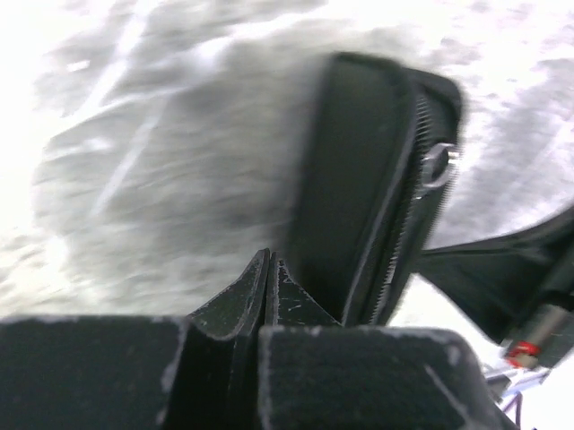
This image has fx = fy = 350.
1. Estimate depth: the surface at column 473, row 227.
29.4 centimeters
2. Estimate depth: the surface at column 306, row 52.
15.7 centimeters
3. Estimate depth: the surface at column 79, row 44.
11.9 centimeters
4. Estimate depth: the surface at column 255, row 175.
17.5 centimeters
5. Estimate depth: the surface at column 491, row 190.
27.8 centimeters
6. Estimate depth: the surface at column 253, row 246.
19.6 centimeters
